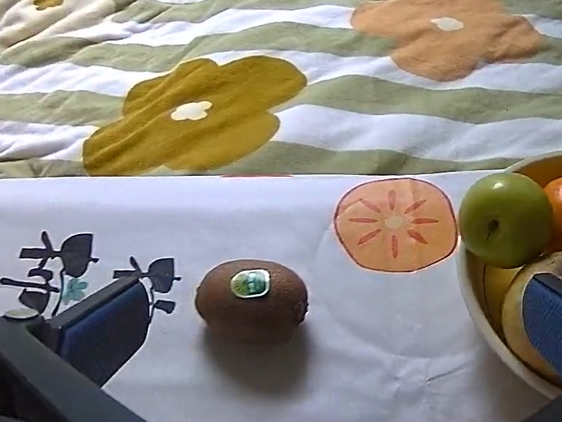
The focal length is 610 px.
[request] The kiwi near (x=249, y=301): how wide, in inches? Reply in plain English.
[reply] A gripper closing on the kiwi near (x=249, y=301) needs an opening of about 2.5 in.
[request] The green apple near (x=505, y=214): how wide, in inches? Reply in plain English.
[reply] A gripper closing on the green apple near (x=505, y=214) needs an opening of about 2.0 in.
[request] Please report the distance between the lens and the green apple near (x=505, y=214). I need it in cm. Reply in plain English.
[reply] Along the camera's viewing axis, the green apple near (x=505, y=214) is 31.0 cm out.
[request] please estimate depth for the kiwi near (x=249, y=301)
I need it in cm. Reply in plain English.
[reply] The depth of the kiwi near (x=249, y=301) is 31.6 cm.
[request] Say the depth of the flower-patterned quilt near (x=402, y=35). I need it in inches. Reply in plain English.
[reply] The depth of the flower-patterned quilt near (x=402, y=35) is 35.1 in.
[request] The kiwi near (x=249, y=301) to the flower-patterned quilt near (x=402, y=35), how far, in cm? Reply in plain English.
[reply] The kiwi near (x=249, y=301) and the flower-patterned quilt near (x=402, y=35) are 64.4 cm apart.
